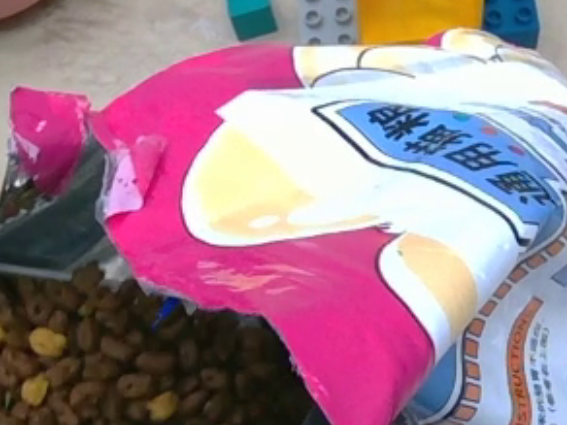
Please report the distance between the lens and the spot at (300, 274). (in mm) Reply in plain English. Around 130 mm.
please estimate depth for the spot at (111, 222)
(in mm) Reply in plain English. 162 mm.
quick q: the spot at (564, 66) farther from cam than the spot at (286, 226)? Yes.
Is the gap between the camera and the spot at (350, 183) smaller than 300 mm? Yes.
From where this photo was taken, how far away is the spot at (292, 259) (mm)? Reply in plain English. Maybe 136 mm.
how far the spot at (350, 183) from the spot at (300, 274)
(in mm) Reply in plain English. Estimated: 31 mm.
